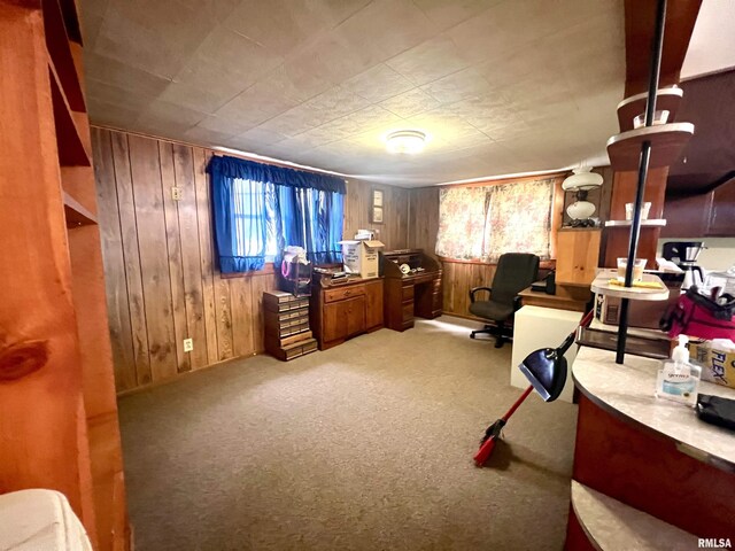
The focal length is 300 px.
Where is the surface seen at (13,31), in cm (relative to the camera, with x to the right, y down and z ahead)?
(-53, -37, 45)

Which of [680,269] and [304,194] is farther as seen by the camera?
[304,194]

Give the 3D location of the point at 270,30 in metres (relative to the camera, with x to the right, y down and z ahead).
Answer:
(-0.39, -0.99, 1.21)

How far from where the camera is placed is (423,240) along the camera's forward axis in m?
5.16

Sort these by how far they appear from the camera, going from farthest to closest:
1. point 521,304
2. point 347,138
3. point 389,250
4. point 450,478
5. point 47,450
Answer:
1. point 389,250
2. point 521,304
3. point 347,138
4. point 450,478
5. point 47,450

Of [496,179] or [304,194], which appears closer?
[304,194]

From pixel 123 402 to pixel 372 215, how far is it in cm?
359

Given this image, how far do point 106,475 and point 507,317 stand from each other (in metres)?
3.38

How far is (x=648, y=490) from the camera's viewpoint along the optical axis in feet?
3.16

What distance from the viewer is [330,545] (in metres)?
1.31

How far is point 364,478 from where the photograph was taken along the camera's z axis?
5.48 feet

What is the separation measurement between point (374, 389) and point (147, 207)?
249 cm

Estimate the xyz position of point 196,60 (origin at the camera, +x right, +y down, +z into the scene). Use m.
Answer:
(-0.80, -1.01, 1.41)

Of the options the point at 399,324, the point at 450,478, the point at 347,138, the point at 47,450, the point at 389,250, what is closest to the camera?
the point at 47,450

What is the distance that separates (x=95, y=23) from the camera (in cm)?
117

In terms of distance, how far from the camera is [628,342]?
1.27m

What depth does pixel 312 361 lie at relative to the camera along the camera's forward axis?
3.18 metres

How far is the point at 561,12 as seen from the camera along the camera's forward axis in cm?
110

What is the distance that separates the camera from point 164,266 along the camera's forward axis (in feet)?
8.80

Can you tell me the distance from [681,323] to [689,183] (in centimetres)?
132

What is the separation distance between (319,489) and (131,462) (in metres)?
1.16

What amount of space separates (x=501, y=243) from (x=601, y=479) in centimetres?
357

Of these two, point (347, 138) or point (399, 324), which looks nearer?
point (347, 138)
